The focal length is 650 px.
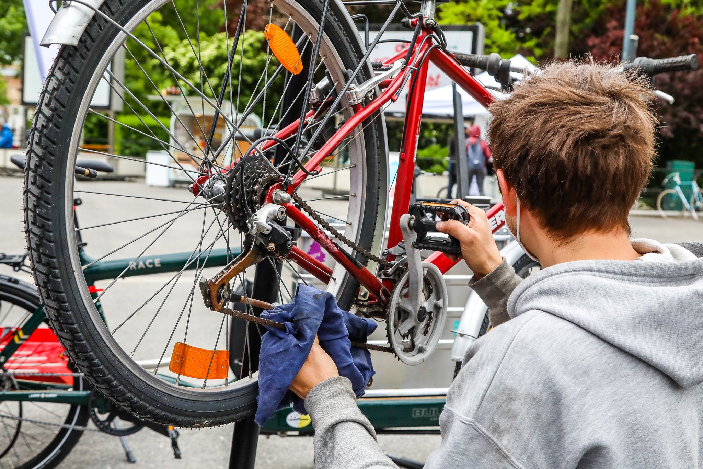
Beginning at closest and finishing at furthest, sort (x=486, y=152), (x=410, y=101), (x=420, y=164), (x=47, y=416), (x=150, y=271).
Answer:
(x=410, y=101) → (x=150, y=271) → (x=47, y=416) → (x=486, y=152) → (x=420, y=164)

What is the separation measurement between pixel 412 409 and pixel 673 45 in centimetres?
1870

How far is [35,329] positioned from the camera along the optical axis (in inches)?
103

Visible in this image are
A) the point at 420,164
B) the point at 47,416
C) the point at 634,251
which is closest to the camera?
the point at 634,251

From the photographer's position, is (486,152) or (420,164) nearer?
(486,152)

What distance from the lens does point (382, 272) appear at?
185 centimetres

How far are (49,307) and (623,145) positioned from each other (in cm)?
108

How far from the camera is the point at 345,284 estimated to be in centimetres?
183

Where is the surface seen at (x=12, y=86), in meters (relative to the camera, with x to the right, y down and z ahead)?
(-29.04, -12.70, 56.12)

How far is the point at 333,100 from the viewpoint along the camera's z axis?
1861 millimetres

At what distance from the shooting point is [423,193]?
564 inches

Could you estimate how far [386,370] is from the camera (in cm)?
254

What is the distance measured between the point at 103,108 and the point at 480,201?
154 centimetres

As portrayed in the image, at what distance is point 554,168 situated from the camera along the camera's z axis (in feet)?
3.44

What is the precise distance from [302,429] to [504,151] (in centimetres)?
157

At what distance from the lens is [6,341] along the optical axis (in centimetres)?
261

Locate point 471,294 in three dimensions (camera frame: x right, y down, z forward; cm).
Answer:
(48, 24, 263)

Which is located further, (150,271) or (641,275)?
(150,271)

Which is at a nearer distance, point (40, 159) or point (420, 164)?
point (40, 159)

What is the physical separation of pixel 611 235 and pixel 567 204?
96 mm

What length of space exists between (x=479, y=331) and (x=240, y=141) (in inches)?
49.1

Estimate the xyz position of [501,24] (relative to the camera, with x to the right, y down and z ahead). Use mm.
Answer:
(4497, -6311, 19641)

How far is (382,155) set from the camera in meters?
1.90
